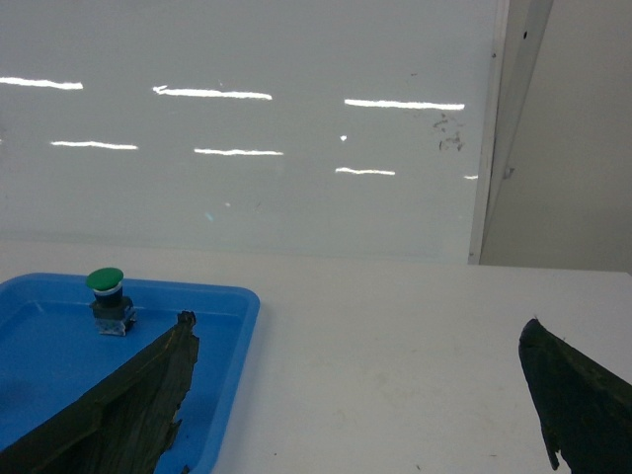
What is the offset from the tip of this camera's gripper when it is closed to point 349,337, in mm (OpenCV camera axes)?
(22, 87, 390)

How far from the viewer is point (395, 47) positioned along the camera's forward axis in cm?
59.6

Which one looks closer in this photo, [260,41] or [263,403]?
[263,403]

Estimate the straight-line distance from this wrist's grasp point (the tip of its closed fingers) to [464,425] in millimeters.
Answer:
354

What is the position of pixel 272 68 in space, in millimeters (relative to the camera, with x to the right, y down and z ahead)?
(-79, -272, 596)

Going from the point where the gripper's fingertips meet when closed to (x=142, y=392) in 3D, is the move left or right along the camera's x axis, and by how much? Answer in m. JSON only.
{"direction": "left", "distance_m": 0.043}

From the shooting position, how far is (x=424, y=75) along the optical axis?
0.611m

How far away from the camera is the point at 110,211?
2.151ft

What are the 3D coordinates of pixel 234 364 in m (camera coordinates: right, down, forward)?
(-0.091, 0.119, 0.402)

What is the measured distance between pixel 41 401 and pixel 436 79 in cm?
65.3

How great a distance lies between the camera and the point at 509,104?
61.3cm

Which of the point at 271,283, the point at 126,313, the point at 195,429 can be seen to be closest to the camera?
the point at 195,429

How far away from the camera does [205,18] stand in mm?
577

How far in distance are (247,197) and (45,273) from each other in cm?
29.5

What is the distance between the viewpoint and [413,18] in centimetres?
58.3

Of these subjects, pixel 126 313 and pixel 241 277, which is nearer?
pixel 126 313

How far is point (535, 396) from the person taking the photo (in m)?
0.094

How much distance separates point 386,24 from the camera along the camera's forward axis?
1.920 ft

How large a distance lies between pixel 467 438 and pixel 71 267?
572mm

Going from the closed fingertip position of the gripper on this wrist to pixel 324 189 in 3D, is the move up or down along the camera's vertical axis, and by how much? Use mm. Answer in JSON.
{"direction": "up", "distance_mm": 118}

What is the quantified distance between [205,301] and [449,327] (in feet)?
1.036

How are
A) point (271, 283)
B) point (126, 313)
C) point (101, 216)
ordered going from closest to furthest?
1. point (126, 313)
2. point (271, 283)
3. point (101, 216)

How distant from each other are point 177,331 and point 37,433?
0.032 meters

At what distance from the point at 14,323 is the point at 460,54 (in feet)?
2.336

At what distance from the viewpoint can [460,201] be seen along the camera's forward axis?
65.3cm

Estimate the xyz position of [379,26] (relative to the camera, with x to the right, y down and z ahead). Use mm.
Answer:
(82, -331, 586)

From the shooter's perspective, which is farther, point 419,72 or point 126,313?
point 419,72
